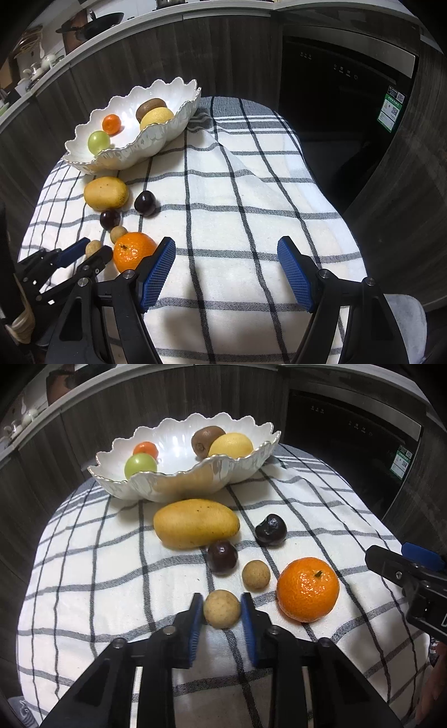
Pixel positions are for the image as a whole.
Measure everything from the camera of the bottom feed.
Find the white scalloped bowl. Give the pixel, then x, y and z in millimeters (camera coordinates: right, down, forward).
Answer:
[174,484], at (-43, -62, 142)

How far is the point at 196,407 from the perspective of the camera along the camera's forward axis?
50.5 cm

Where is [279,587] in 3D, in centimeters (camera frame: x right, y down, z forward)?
(4.0, 2.4, 11.5)

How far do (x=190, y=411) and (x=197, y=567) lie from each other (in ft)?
2.304

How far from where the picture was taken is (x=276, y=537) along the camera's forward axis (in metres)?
0.147

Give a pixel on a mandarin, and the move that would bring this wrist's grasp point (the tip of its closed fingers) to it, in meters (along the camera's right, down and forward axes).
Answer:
(307,590), offset (0.054, -0.012, -0.033)

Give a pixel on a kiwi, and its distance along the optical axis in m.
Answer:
(207, 439), 0.214 m

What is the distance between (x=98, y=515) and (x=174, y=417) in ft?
1.947

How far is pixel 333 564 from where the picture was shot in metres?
0.143

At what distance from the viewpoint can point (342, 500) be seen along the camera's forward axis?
0.204 meters

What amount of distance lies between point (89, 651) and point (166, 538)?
0.124 metres

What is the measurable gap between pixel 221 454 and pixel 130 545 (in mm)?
127

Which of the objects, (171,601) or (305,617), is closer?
(305,617)

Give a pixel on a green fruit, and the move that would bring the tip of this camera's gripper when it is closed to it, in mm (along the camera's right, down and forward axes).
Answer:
(140,465), offset (-106, -150, 54)

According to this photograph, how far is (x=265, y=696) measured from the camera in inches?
3.28

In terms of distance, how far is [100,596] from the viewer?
0.129 metres

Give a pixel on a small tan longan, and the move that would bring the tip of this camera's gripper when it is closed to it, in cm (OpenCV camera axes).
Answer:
(222,610), offset (0.1, 0.1, -2.6)

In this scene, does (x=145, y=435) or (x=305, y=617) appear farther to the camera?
(x=145, y=435)

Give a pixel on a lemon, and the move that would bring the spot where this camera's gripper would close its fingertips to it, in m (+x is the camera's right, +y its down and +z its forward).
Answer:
(230, 445), offset (0.012, -0.175, 0.060)

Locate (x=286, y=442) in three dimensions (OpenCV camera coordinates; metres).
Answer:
(0.307, -0.530, 0.648)

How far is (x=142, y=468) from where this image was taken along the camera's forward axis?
187mm

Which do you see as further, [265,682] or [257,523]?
[257,523]

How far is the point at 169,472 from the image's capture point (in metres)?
0.238
